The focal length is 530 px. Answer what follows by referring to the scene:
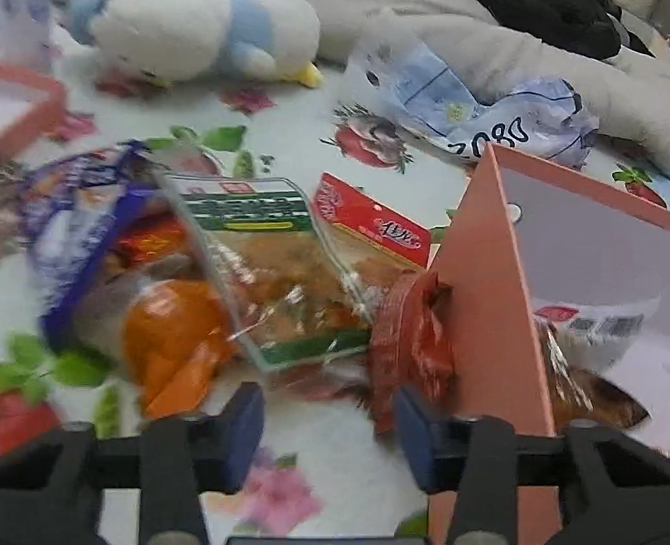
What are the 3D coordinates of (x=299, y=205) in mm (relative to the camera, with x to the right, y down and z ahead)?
(-24, -46, 359)

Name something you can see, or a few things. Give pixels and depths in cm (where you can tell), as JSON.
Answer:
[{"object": "red packet", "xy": [371, 228], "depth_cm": 40.9}, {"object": "dark red wrapper", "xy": [409, 334], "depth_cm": 29.1}, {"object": "crumpled blue plastic bag", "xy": [477, 107], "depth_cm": 55.4}, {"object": "pink box", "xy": [491, 291], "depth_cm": 26.3}, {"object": "green-labelled clear packet", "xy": [264, 263]}, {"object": "orange packet", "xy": [172, 341], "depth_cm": 25.6}]

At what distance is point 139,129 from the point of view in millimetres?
442

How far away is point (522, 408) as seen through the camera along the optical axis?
0.195 m

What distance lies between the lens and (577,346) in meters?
0.294

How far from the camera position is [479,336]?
26.5 centimetres

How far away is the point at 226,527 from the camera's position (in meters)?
0.232

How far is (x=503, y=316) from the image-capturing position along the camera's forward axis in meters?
0.240

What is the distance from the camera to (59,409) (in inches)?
9.86

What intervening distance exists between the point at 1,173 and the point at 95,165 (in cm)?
12.0

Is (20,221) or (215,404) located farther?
(20,221)

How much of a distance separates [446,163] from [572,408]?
12.44 inches

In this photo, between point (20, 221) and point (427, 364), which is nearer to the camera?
point (427, 364)

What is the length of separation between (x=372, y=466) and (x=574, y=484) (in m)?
0.219

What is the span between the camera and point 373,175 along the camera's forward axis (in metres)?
0.472

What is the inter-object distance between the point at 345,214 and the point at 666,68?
1.011 meters

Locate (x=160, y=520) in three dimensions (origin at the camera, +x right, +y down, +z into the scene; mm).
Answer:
(-23, 33, 61)

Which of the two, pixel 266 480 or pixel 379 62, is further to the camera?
pixel 379 62
